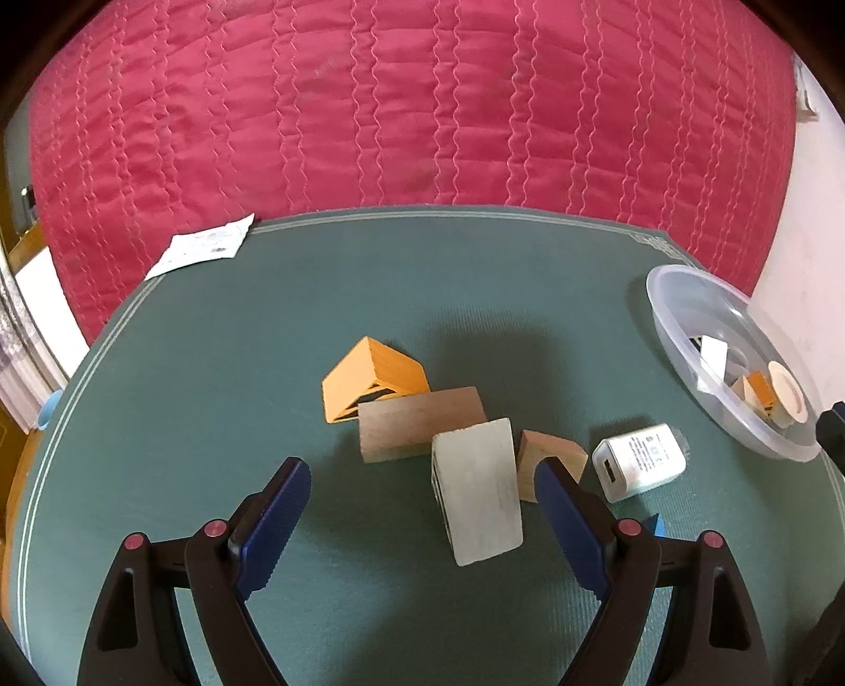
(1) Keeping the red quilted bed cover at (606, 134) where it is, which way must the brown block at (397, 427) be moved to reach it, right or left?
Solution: Right.
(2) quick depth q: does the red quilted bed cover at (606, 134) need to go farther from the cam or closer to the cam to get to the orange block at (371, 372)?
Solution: Closer.
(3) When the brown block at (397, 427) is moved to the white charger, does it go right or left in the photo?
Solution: Right.
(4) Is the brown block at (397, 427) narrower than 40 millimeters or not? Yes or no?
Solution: Yes.
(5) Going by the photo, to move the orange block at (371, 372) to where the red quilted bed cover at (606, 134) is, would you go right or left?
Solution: Right.
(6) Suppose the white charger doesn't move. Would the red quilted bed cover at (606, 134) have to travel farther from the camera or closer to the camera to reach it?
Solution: Closer.
